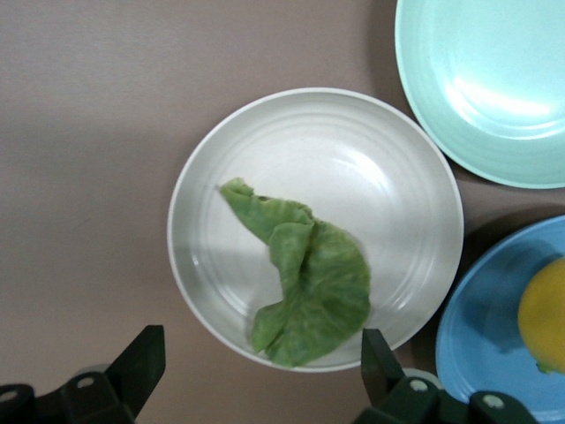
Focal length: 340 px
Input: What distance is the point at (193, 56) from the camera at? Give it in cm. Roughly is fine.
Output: roughly 23cm
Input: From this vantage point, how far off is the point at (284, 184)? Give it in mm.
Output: roughly 244mm
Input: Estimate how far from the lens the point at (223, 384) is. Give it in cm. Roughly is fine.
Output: roughly 29cm
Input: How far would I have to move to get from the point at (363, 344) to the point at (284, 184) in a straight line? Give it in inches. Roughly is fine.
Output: roughly 5in
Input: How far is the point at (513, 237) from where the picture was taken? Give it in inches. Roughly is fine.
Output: roughly 9in
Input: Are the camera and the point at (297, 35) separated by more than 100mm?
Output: yes
